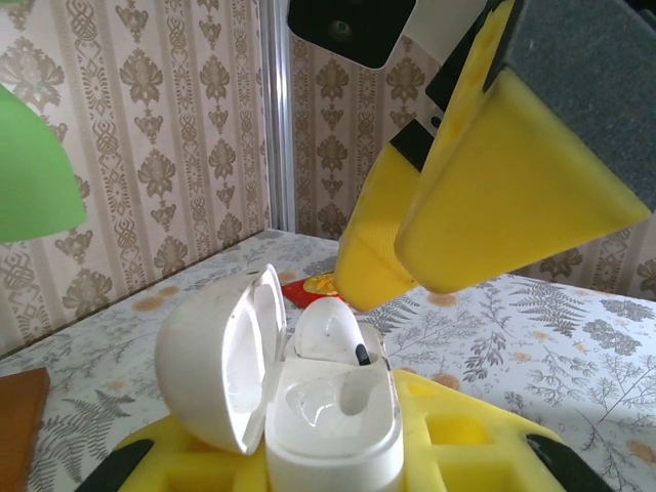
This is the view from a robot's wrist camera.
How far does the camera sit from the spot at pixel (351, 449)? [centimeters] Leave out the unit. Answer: 5.1
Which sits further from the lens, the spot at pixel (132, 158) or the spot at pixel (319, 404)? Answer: spot at pixel (132, 158)
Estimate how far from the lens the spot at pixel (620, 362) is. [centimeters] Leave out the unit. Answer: 43.5
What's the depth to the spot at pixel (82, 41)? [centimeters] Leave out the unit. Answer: 47.5
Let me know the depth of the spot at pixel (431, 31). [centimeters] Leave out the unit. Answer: 13.9
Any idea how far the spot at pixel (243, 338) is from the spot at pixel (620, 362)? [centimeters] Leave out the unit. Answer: 51.2
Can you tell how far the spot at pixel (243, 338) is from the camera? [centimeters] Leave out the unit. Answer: 6.3
